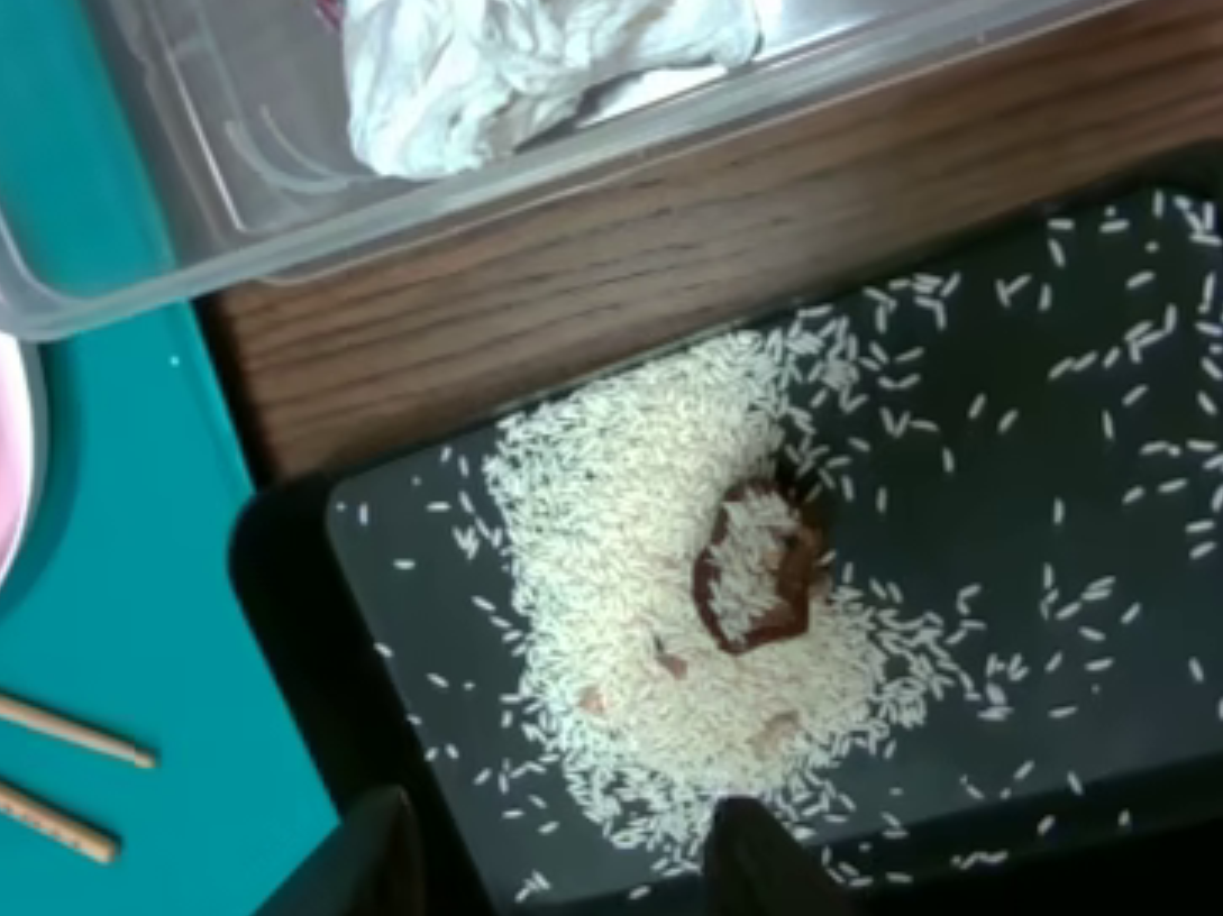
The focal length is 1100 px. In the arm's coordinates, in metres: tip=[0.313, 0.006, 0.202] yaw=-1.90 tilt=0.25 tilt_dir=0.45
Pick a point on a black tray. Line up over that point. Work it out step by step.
Black tray: at (1184, 867)
Going straight down, the gripper lands at: (697, 395)
Offset right in the image ≈ 0.134 m
Offset up in the image ≈ -0.119 m
Image right, in the arm's axes = (cos(yaw), sin(yaw)) = (cos(-1.90), sin(-1.90)) = (-0.323, -0.946)
Image up, in the arm's axes = (-sin(yaw), cos(yaw)) = (0.946, -0.323)
Move = offset right * image right + offset up * image up = 0.134 * (-0.323, -0.946) + (-0.119) * (0.946, -0.323) = (-0.156, -0.088) m
Target = tip + move = (0.313, 0.006) + (-0.156, -0.088) = (0.157, -0.082) m
Distance to move = sqrt((-0.156)^2 + (-0.088)^2) = 0.179 m
Lined up before moving (within 0.02 m)? 0.179 >= 0.02, so no
